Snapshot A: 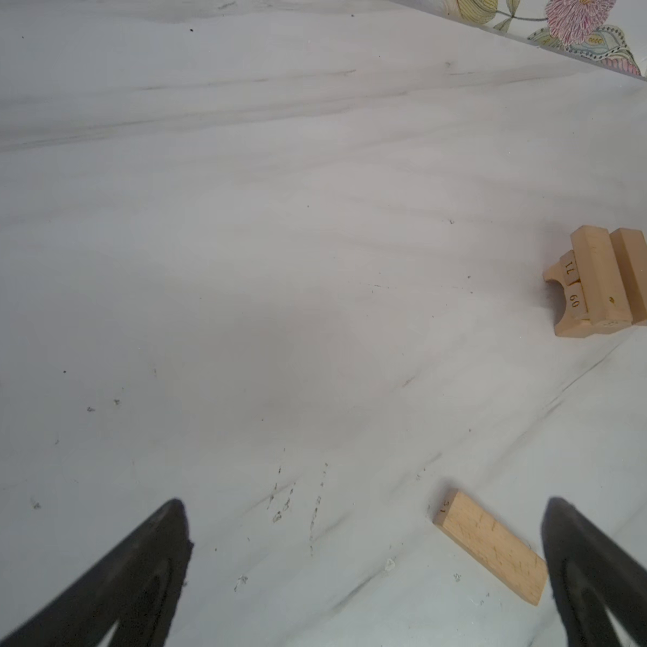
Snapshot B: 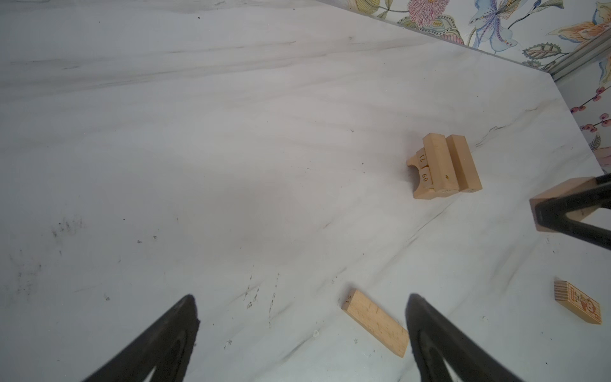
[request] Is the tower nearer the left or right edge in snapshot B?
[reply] Right
